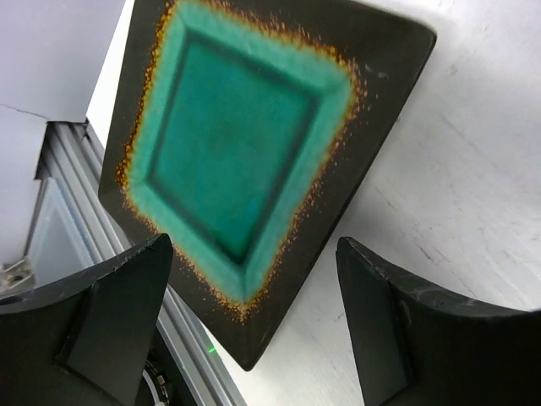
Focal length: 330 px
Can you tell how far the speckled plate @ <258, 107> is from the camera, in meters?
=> 0.192 meters.
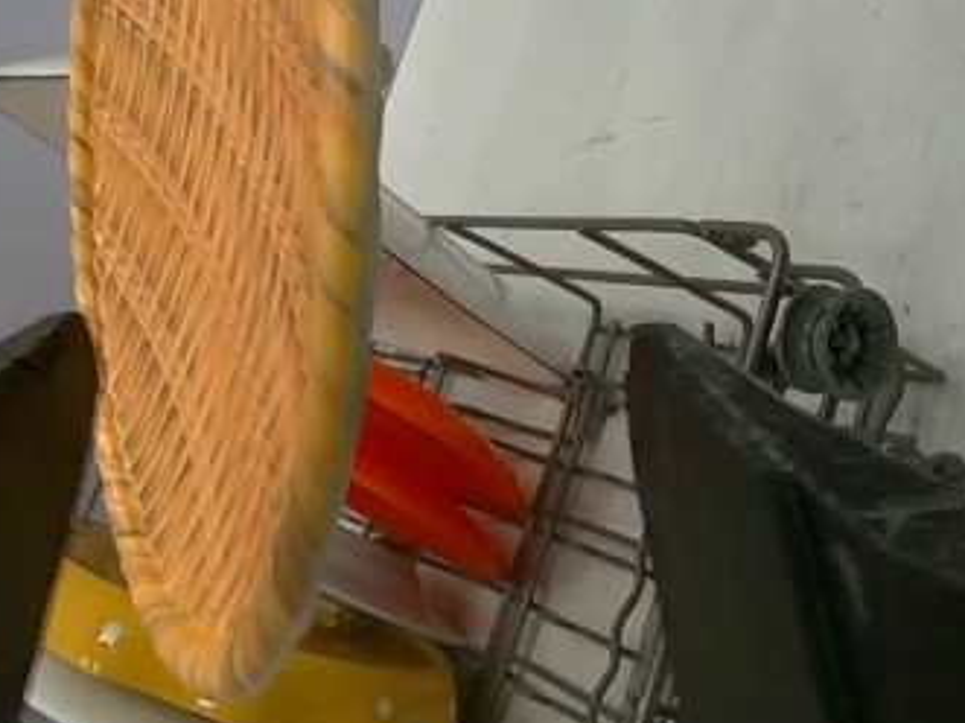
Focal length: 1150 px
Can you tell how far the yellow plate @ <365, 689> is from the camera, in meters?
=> 0.386 meters.
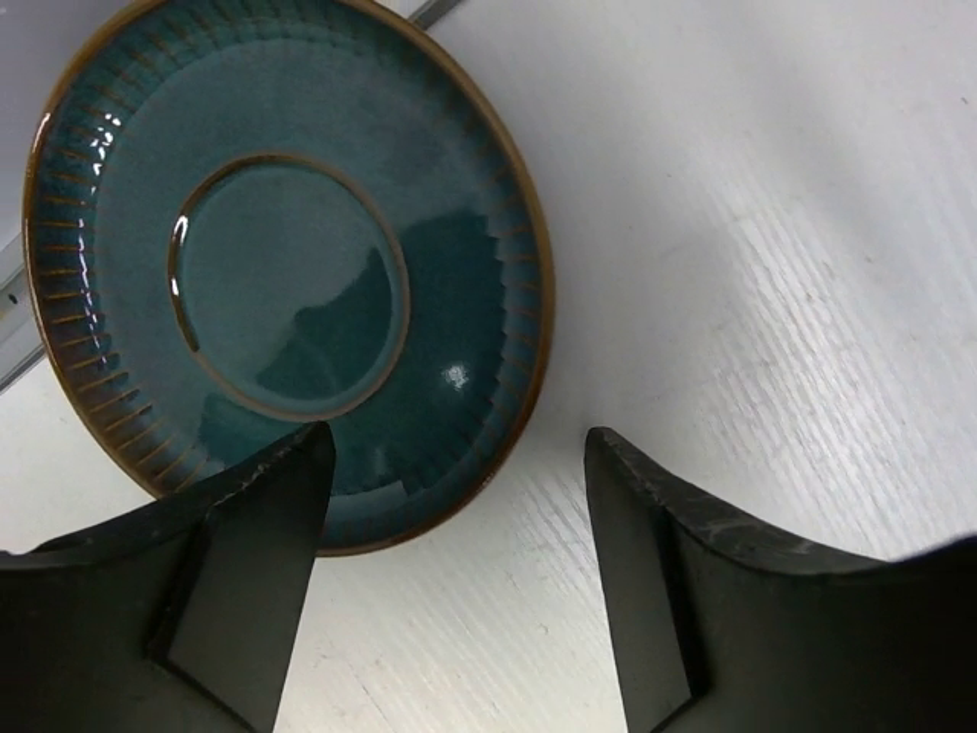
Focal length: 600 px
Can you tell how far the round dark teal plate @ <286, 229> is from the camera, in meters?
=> 0.147 meters.
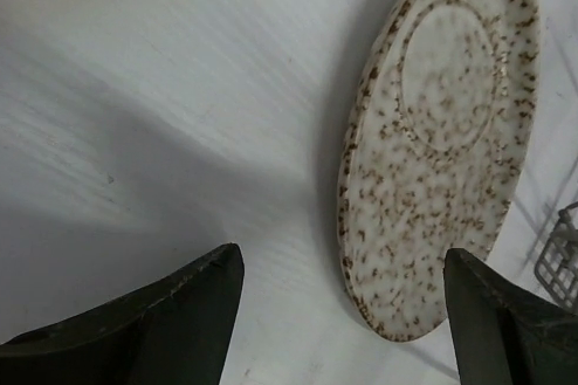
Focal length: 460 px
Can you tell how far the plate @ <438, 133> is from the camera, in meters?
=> 0.201 meters.
